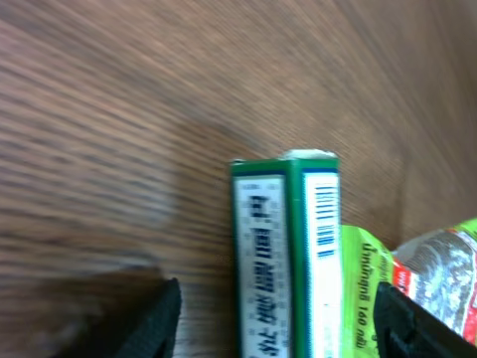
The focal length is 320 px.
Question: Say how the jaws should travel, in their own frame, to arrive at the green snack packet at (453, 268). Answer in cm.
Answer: right by 9.5 cm, down by 4.4 cm, forward by 6.5 cm

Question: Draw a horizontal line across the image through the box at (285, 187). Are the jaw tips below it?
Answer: yes

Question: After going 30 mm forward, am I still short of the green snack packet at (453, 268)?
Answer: yes

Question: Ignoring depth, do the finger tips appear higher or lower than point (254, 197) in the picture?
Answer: lower

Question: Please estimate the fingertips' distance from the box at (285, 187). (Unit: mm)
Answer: 32 mm

